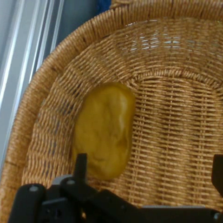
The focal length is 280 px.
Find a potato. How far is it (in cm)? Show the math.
Location: (105, 129)
Opposite edges: (97, 178), (110, 82)
Span in the image = sqrt((110 - 97)^2 + (178 - 82)^2) = 97 px
Real span: about 8.9 cm
Distance = focal length * real span / span in the image = 280 * 8.9 / 97 = 25.7 cm
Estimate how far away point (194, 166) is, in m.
0.276
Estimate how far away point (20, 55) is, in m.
0.439
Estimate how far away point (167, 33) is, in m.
0.275
